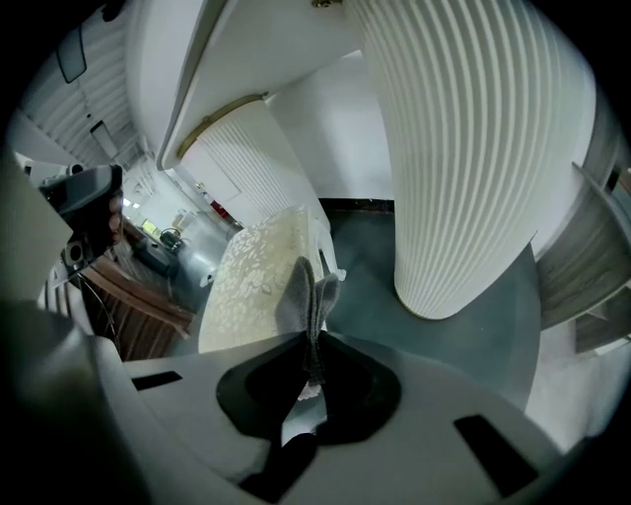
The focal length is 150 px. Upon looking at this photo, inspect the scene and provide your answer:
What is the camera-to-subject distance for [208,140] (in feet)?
1.048

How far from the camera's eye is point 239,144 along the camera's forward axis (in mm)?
366

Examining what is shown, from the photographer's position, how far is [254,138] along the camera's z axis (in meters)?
0.383

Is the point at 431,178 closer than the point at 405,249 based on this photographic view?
Yes

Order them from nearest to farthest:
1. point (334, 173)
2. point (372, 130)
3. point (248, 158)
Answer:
1. point (248, 158)
2. point (372, 130)
3. point (334, 173)

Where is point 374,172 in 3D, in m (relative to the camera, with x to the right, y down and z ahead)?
(0.289, -0.400, 0.636)

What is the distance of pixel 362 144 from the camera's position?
1.802 feet

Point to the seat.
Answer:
(258, 277)

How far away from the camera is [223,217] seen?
201.5 centimetres

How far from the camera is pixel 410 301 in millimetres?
416

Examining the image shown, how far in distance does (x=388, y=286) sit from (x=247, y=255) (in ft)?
1.744

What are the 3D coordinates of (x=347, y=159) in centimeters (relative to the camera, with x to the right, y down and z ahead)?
(16.2, -47.0, 64.8)

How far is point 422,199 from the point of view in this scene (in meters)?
0.196

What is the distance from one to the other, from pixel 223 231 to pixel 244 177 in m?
1.588

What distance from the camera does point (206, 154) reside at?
347 millimetres

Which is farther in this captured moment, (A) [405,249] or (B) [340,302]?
(B) [340,302]

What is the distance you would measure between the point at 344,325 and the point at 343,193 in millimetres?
718

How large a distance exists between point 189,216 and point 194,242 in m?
2.623
